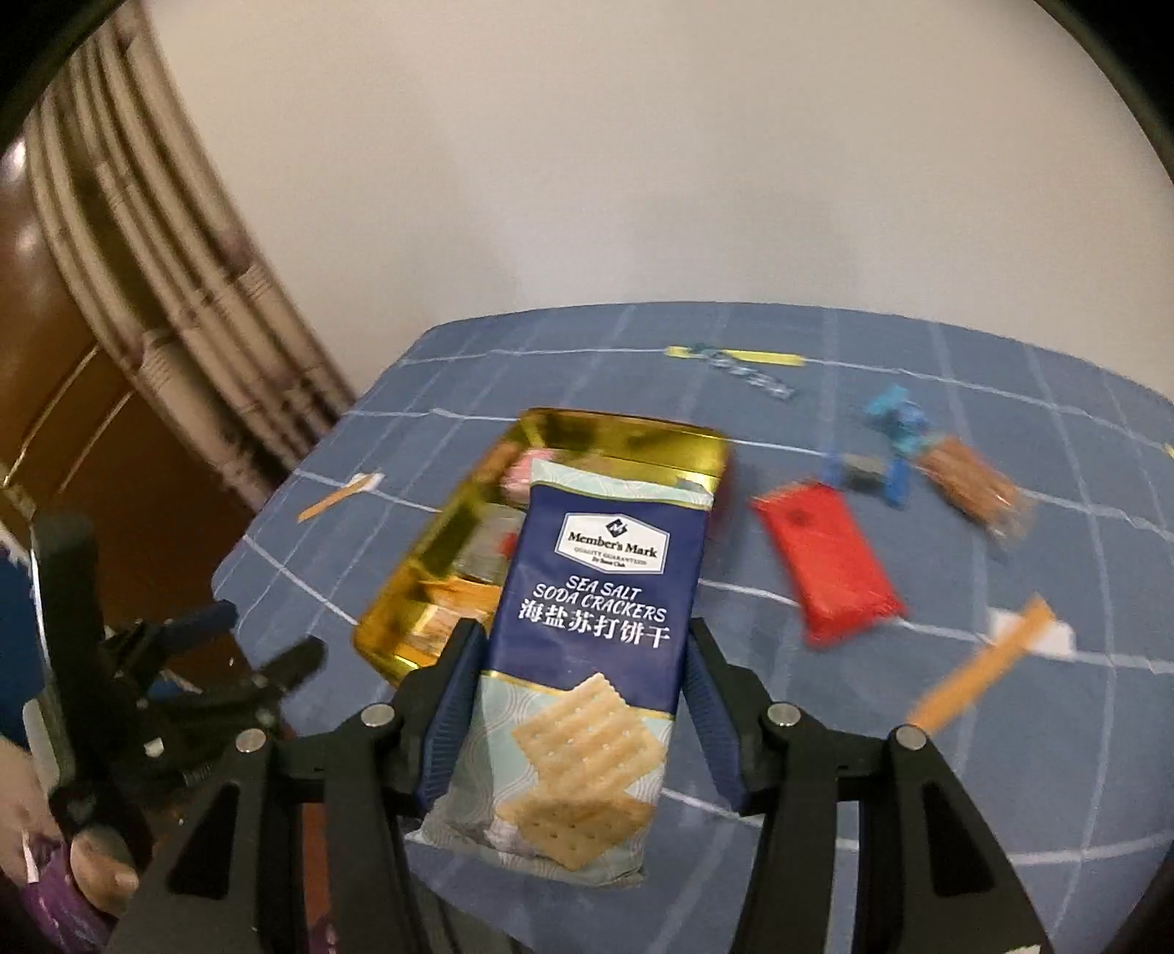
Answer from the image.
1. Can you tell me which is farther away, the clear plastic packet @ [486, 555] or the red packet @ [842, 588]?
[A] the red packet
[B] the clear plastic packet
B
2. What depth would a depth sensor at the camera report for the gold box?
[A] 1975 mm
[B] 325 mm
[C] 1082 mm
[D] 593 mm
B
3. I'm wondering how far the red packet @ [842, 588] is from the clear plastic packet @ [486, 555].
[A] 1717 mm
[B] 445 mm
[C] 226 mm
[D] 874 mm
C
